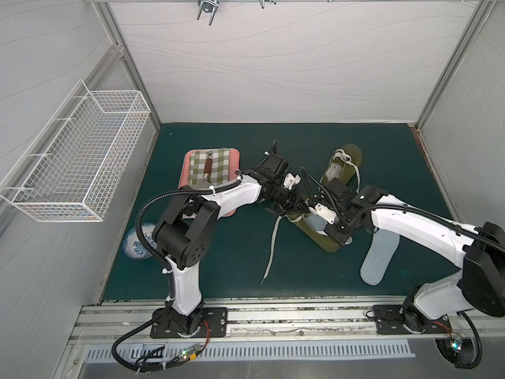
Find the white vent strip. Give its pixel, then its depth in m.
(322, 351), 0.713 m
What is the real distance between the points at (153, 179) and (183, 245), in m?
0.638
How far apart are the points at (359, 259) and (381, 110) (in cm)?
65.2
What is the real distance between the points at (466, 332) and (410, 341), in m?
0.164
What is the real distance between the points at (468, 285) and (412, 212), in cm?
14.2
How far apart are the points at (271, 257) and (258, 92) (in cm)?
64.6
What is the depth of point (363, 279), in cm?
81.8
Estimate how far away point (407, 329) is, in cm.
73.9
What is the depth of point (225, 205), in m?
0.556
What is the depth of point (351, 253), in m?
0.872
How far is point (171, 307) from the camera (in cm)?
64.0
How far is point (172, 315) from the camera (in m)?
0.656
